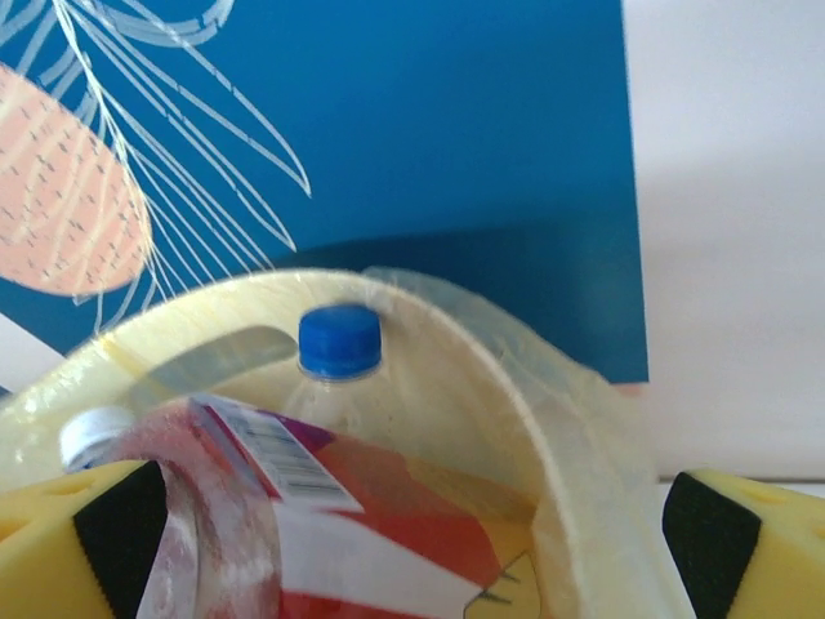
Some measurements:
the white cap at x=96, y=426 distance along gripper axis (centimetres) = 9.1
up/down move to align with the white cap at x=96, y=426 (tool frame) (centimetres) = down 6.2
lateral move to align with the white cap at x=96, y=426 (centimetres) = left 13.0
